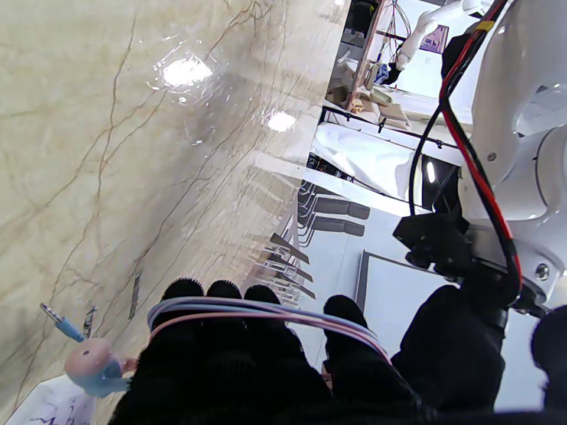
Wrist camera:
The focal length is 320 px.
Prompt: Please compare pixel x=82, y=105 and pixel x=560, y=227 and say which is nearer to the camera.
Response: pixel x=82, y=105

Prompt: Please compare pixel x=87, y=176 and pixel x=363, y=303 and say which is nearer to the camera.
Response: pixel x=87, y=176

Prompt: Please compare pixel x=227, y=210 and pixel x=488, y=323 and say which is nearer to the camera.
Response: pixel x=488, y=323

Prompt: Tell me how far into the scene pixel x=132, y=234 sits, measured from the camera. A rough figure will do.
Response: about 25 cm

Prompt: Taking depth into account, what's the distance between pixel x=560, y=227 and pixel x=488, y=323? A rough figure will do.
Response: about 8 cm

